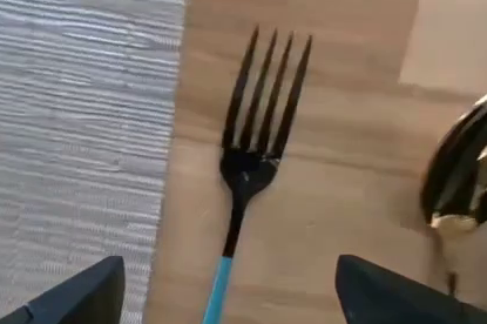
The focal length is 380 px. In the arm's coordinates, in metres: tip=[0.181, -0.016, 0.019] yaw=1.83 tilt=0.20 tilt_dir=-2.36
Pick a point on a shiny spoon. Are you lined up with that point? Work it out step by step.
Shiny spoon: pixel (479, 157)
Going straight down, the gripper lands at: (236, 236)
Gap right in the picture ≈ 0.082 m
Gap up in the picture ≈ 0.031 m
Picture right, in the arm's axes = (cos(yaw), sin(yaw)) = (cos(1.83), sin(1.83)) = (-0.256, 0.967)
Picture up, in the arm's axes = (-sin(yaw), cos(yaw)) = (-0.967, -0.256)
Move = gap right · picture right + gap up · picture up = 0.082 · (-0.256, 0.967) + 0.031 · (-0.967, -0.256) = (-0.051, 0.071) m
Goal = tip + move = (0.181, -0.016) + (-0.051, 0.071) = (0.130, 0.055) m
Length of the move = √((-0.051)² + 0.071²) = 0.087 m
Lined up (within 0.02 m)? 0.087 ≥ 0.02, so no
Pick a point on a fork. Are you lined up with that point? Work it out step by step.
Fork: pixel (243, 194)
Going straight down, the gripper lands at: (236, 236)
Gap right in the picture ≈ 0.002 m
Gap up in the picture ≈ 0.017 m
Picture right, in the arm's axes = (cos(yaw), sin(yaw)) = (cos(1.83), sin(1.83)) = (-0.256, 0.967)
Picture up, in the arm's axes = (-sin(yaw), cos(yaw)) = (-0.967, -0.256)
Move = gap right · picture right + gap up · picture up = 0.002 · (-0.256, 0.967) + 0.017 · (-0.967, -0.256) = (-0.017, -0.002) m
Goal = tip + move = (0.181, -0.016) + (-0.017, -0.002) = (0.164, -0.018) m
Length of the move = √((-0.017)² + (-0.002)²) = 0.017 m
Lined up (within 0.02 m)? 0.017 < 0.02, so yes
